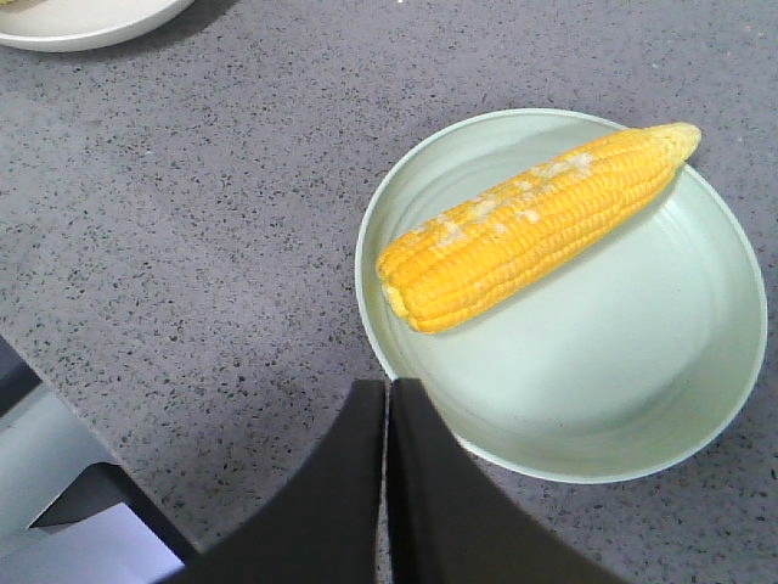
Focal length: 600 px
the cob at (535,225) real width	5 cm.
